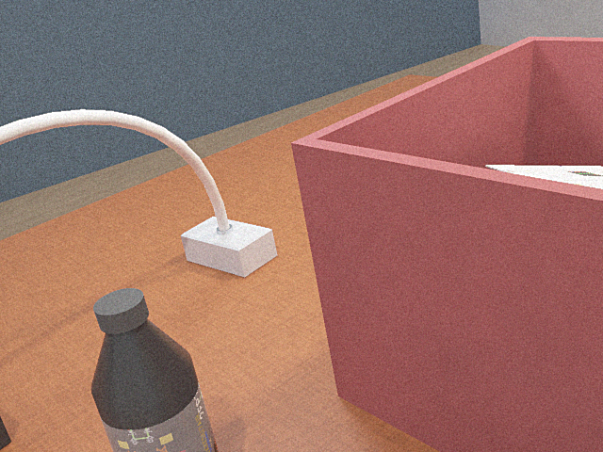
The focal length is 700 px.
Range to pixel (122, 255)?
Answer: About 901 millimetres from the camera.
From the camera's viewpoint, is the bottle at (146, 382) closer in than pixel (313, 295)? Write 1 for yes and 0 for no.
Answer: 1
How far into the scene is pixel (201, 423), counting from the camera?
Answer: That's 441 millimetres.
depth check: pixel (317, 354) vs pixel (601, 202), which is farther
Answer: Pixel (317, 354).
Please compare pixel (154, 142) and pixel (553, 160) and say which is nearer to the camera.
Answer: Pixel (553, 160) is in front.
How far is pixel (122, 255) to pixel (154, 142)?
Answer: It's about 3218 millimetres.
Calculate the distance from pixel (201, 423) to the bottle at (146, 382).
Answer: 53 millimetres
